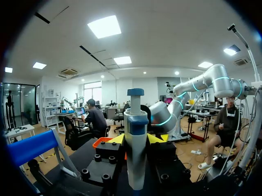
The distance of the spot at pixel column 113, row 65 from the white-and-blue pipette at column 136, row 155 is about 12.6 ft.
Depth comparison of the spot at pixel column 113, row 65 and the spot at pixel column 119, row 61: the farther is the spot at pixel column 113, row 65.
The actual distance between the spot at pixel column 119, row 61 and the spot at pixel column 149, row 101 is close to 10.5 ft.
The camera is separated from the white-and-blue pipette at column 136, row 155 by 0.3 ft.
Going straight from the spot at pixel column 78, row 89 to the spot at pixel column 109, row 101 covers 9.0 ft.
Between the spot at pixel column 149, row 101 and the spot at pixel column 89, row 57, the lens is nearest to the spot at pixel column 89, row 57.
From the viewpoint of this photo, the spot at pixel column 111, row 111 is 13.0 ft away.
